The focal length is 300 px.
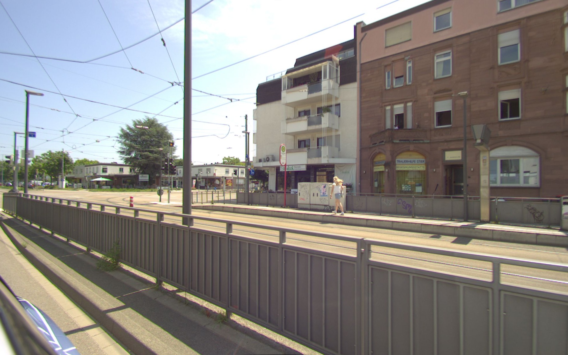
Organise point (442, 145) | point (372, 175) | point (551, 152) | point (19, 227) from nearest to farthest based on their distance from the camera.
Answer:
1. point (19, 227)
2. point (551, 152)
3. point (442, 145)
4. point (372, 175)

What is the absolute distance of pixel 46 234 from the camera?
23.0ft

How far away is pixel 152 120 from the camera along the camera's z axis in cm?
7763

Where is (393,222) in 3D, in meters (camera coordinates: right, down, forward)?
(4.11, 1.60, 10.71)

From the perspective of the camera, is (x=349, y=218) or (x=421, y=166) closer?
(x=349, y=218)

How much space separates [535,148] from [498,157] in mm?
5417

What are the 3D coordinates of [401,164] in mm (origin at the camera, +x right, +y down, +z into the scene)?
(8883, -840, 21426)

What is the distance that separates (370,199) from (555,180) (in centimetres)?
1174

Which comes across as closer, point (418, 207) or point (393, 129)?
point (418, 207)

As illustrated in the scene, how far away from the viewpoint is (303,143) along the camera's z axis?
93.4ft

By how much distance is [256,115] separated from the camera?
34410 mm

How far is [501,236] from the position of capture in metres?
8.50

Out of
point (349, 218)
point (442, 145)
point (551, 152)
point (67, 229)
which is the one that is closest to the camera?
point (67, 229)

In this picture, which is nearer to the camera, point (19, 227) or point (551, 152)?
point (19, 227)

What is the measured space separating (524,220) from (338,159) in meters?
15.3

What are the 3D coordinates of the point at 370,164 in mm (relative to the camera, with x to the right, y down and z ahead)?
(7382, -955, 23885)

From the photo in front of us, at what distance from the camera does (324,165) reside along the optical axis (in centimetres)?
2686

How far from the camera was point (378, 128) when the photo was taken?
23595mm

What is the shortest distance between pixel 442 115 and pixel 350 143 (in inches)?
317

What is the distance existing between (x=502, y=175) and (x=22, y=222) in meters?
23.8

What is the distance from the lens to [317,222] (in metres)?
11.6

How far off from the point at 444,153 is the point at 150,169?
70840 millimetres

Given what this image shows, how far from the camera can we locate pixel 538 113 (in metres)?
17.1
